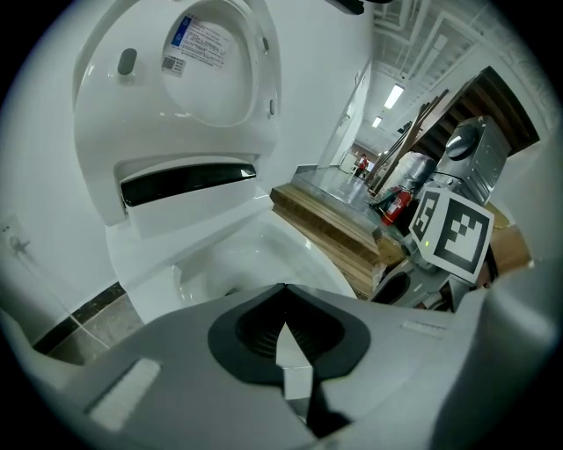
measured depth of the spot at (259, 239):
40.6 cm
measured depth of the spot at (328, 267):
32.1 cm
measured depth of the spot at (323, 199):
121.2 cm
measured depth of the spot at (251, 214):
33.5 cm
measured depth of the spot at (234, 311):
6.0 cm
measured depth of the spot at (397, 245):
89.4 cm
